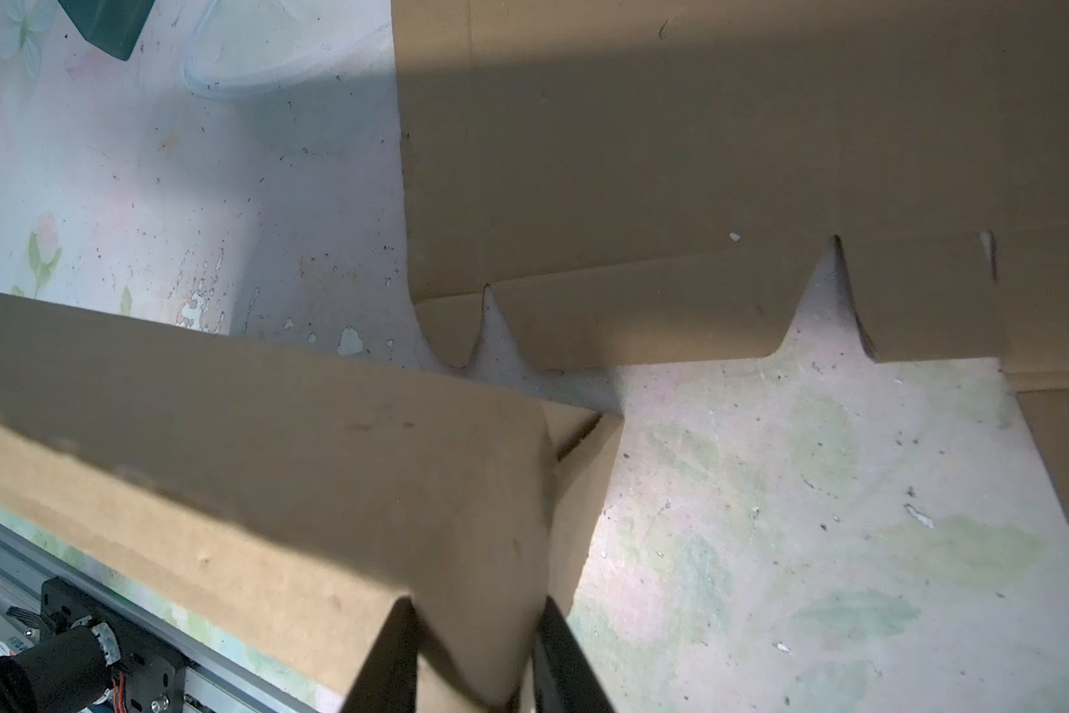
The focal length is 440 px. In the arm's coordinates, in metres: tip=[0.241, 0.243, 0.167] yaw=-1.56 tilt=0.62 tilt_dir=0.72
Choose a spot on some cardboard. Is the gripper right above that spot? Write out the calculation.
Cardboard: at (670, 125)
Going straight down, the gripper lands at: (464, 620)
Error right in the image ≈ 0.041 m
Error up in the image ≈ 0.159 m
Image right, in the arm's axes = (cos(yaw), sin(yaw)) = (cos(-1.56), sin(-1.56)) = (0.011, -1.000)
Image up, in the arm's axes = (-sin(yaw), cos(yaw)) = (1.000, 0.011)
Move = error right × image right + error up × image up = 0.041 × (0.011, -1.000) + 0.159 × (1.000, 0.011) = (0.159, -0.039) m
Goal = tip + move = (0.241, 0.243) + (0.159, -0.039) = (0.400, 0.204) m
Length of the move = √(0.159² + (-0.039)²) = 0.164 m
Lined up (within 0.02 m)? 0.164 ≥ 0.02, so no
